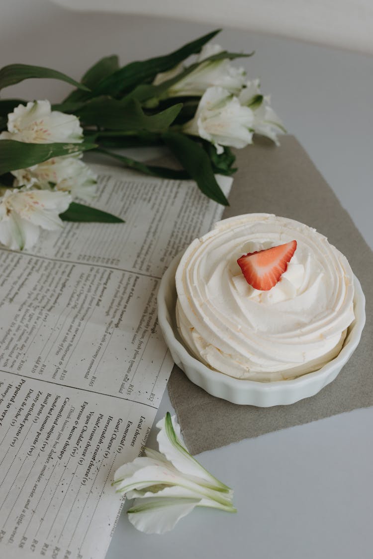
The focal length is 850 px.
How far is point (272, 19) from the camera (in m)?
0.89
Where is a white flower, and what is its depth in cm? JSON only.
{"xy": [169, 483], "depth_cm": 43.3}
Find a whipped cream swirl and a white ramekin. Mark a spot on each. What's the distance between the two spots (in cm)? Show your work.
Whipped cream swirl: pixel (257, 314), depth: about 46.4 cm
White ramekin: pixel (241, 385), depth: about 46.3 cm
Difference in the image plane: about 4.0 cm
Depth difference = 46.4 - 46.3 = 0.1 cm
Distance = sqrt(difference in the image plane^2 + depth difference^2) = sqrt(4.0^2 + 0.1^2) = 4.0 cm
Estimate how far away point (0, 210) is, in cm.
55.2
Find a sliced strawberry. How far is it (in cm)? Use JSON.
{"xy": [266, 265], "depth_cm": 46.3}
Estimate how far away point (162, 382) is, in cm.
50.1
